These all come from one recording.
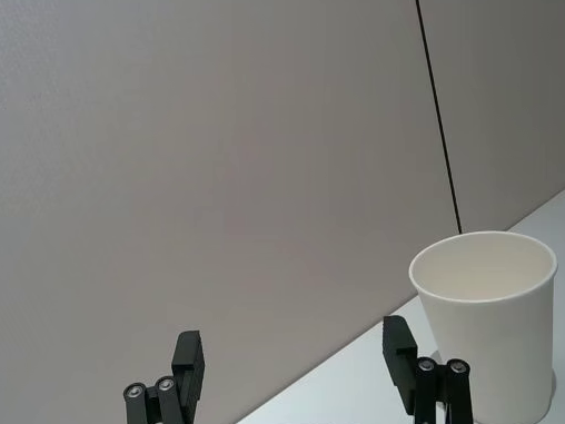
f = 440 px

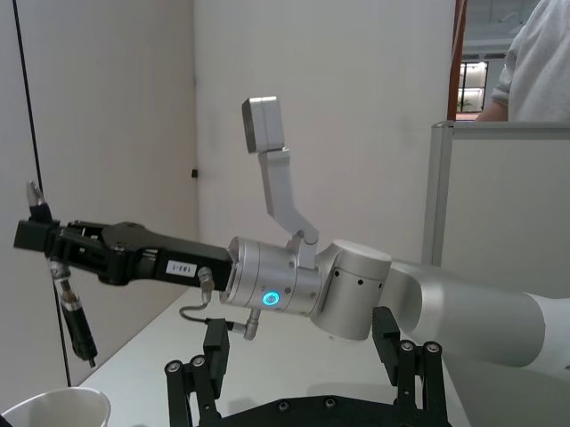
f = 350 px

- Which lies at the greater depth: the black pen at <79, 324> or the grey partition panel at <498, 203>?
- The grey partition panel
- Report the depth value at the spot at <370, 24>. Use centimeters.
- 72.3 cm
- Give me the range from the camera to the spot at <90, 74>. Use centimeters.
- 48.2 cm
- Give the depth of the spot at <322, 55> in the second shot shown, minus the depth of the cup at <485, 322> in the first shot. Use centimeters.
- 47.7 cm
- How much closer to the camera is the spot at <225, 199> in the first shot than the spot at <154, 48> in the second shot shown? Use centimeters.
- 27.7 cm
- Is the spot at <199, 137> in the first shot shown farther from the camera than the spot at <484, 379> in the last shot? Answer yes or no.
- No
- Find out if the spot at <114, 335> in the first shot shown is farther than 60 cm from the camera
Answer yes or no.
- No
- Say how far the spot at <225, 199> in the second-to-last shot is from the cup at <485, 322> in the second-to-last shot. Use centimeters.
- 20.3 cm
